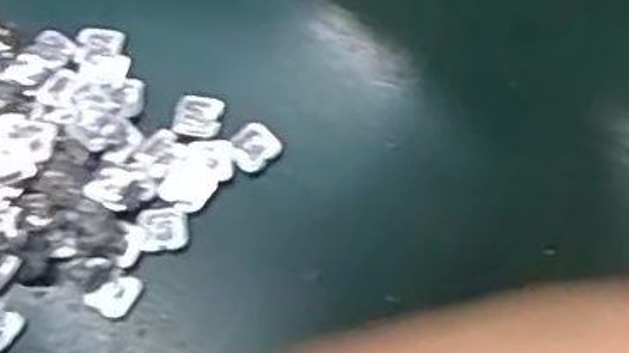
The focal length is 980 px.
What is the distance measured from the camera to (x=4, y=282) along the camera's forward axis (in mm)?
226

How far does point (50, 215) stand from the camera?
0.228m

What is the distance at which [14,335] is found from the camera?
0.726 ft

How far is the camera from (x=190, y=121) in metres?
0.235

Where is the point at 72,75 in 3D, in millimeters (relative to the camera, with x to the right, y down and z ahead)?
(-57, -24, 240)

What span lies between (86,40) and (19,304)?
65 mm

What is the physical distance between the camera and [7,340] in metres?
0.221

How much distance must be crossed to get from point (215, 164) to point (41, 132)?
0.040m

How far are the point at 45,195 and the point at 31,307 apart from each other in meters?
0.025

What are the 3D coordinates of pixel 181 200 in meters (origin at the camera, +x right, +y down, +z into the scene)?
(-0.030, 0.006, 0.229)

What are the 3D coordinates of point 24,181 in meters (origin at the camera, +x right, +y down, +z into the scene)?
(-0.065, 0.001, 0.229)

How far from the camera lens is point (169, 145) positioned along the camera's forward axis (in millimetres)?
233

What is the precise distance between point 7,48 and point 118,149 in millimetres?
38

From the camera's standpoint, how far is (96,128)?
0.234 metres

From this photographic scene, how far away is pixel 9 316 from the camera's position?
0.221 metres

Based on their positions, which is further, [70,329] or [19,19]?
[19,19]

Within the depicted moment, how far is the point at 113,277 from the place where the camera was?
0.224 metres

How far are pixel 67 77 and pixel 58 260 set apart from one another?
44mm
